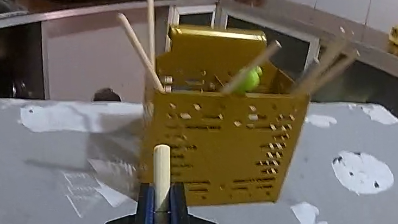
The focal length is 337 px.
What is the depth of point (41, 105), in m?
0.466
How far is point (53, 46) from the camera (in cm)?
111.9
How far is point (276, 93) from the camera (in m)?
0.355
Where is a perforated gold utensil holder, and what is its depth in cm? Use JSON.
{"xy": [226, 146], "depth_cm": 30.7}
